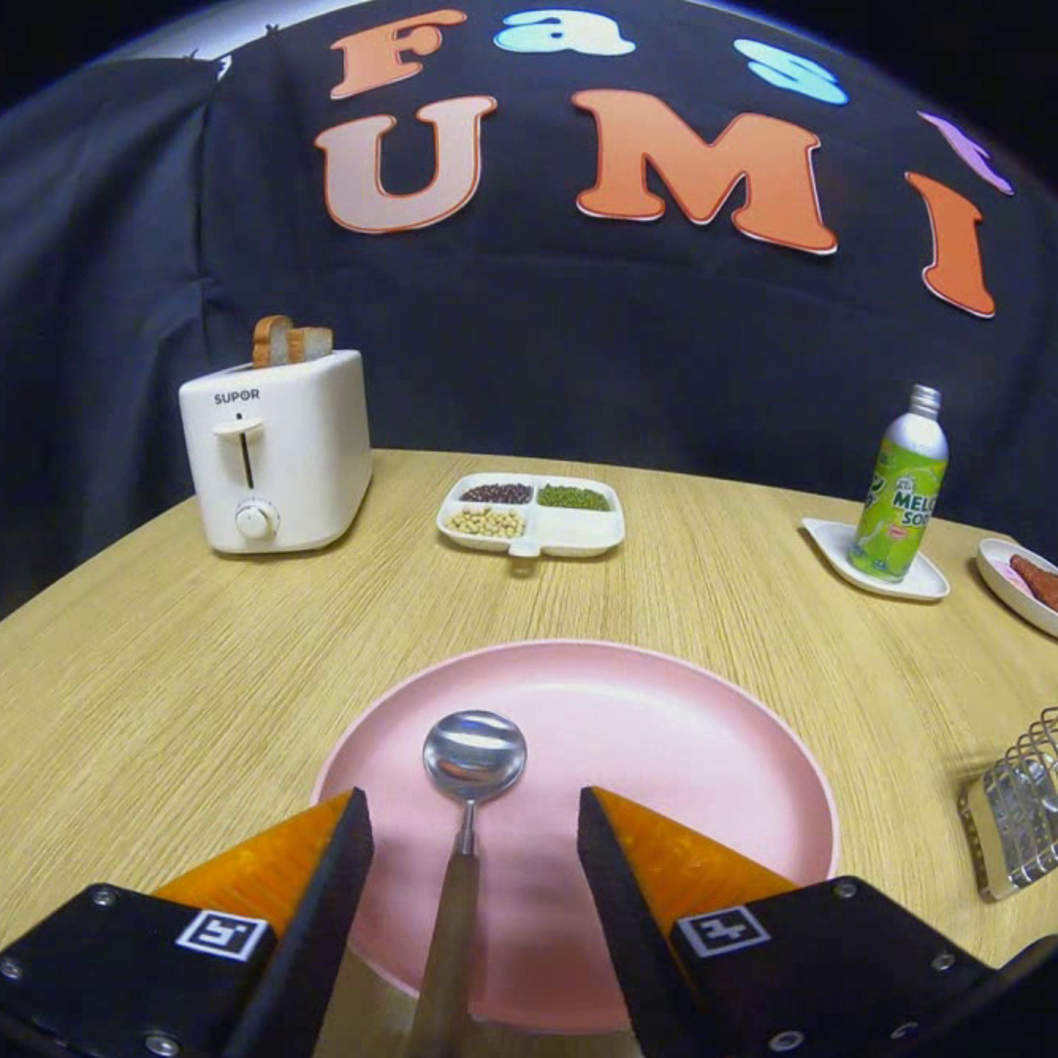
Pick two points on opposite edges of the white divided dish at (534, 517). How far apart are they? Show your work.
True span ≈ 16.2 cm
Opposite edges: (438, 511), (624, 520)
Apparent span = √((624 − 438)² + (520 − 511)²) = 186 px
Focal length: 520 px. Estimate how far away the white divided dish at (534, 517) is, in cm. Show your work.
Depth = focal length × true span / apparent span = 520 × 16.2 / 186 = 45.3 cm
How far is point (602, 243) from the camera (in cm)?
50.6
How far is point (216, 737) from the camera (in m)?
0.224
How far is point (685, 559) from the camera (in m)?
0.399
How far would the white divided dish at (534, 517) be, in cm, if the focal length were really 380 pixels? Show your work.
Depth = focal length × true span / apparent span = 380 × 16.2 / 186 = 33.1 cm
